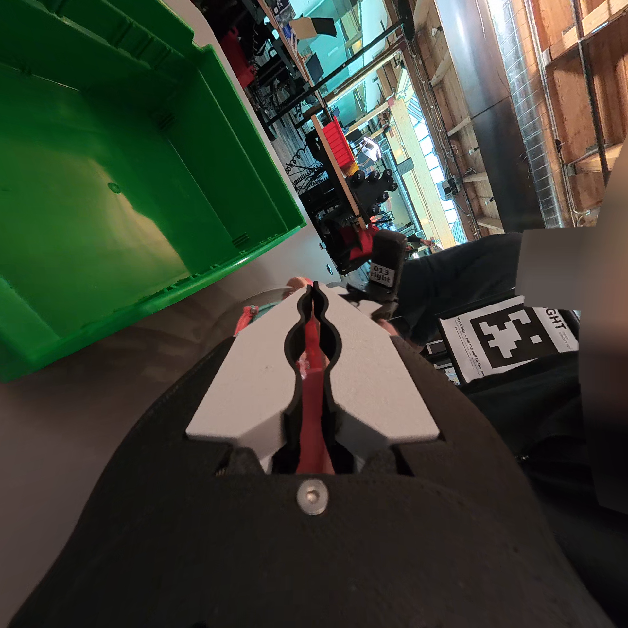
Is distance camera to point (x=276, y=336) smaller than 0.07 m?
a: No b: Yes
-> a: No
Checking: how far is point (x=18, y=145) from my camera right now?
a: 0.04 m b: 0.17 m c: 0.02 m d: 0.08 m
-> b: 0.17 m
What distance separates point (x=134, y=254) from the camera?
a: 0.82 m b: 0.43 m c: 0.22 m
-> c: 0.22 m
How far off is point (x=453, y=360) from whoever took this picture?
a: 0.38 m b: 0.77 m c: 1.55 m d: 0.19 m
-> b: 0.77 m
depth of point (x=270, y=239)
a: 0.19 m b: 0.28 m
-> b: 0.28 m
Is point (x=273, y=62) less than 2.3 m from the camera?
a: No b: Yes
-> a: No
How far would I have to move to get from point (x=453, y=360) to point (x=134, y=254) in a straight line?
a: 0.36 m b: 0.54 m c: 0.81 m d: 0.24 m
-> c: 0.81 m
Looking at this photo, what's the depth of point (x=198, y=98)?
a: 0.14 m b: 0.30 m c: 0.65 m
-> b: 0.30 m
